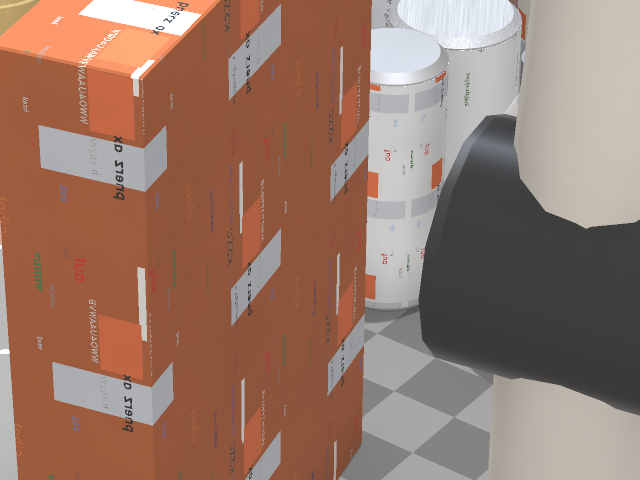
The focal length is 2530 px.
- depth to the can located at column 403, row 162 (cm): 119
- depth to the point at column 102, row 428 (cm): 92
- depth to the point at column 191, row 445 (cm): 95
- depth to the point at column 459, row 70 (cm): 123
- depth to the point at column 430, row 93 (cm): 118
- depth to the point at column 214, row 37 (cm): 88
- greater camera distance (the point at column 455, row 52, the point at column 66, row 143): point at column 455, row 52
